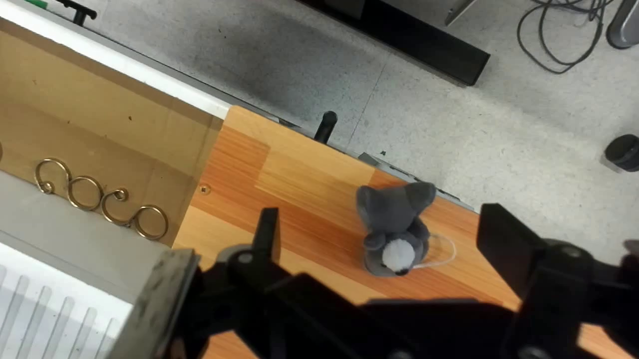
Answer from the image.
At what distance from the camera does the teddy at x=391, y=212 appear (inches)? Approx. 8.3 in.
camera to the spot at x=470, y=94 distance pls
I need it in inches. Approx. 31.6 in.
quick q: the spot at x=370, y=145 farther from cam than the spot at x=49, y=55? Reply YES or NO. YES.
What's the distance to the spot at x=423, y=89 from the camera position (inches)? Approx. 31.9 in.
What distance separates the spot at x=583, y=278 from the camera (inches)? Approx. 3.8 in.
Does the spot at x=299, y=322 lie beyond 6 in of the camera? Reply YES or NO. NO.
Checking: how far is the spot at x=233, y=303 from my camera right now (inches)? Approx. 4.5 in.
